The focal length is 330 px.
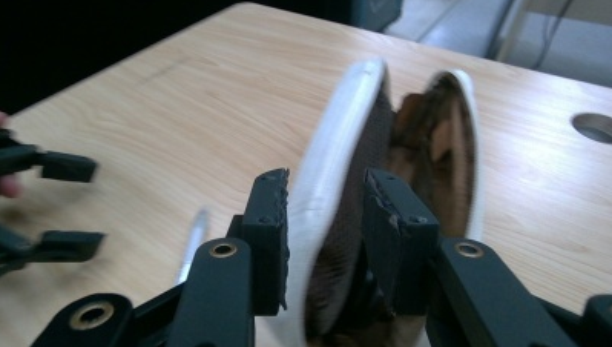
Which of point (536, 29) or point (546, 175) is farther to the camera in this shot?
point (536, 29)

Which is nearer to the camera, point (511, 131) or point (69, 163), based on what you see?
point (69, 163)

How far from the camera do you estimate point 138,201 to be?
0.938 feet

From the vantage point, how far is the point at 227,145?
0.333 metres

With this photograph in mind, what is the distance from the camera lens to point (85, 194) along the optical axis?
0.966ft

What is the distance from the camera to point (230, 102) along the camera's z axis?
38.5 centimetres

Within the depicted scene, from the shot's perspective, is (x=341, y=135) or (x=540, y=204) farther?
(x=540, y=204)

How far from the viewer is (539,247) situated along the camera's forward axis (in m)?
0.246

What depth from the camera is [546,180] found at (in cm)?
29.1

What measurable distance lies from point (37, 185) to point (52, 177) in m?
0.047

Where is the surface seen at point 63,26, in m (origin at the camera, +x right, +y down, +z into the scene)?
(-0.504, -0.305, 0.678)

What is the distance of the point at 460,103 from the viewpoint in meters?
0.199

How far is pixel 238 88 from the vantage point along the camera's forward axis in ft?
1.329

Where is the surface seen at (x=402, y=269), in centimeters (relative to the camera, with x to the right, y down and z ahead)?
(2.2, 2.1, 7.5)

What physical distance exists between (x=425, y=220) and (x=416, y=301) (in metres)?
0.020

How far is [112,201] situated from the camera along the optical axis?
0.287 meters

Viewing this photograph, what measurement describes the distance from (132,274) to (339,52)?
0.367 m

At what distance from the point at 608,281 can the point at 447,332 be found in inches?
9.45

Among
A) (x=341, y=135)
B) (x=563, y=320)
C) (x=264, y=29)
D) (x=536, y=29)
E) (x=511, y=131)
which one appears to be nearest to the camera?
(x=563, y=320)

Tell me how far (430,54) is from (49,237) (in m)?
0.455

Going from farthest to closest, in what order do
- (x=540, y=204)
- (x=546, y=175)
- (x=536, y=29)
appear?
(x=536, y=29)
(x=546, y=175)
(x=540, y=204)

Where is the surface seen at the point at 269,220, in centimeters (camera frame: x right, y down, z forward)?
(-0.8, 1.1, 7.5)

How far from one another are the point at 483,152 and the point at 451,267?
0.953 feet
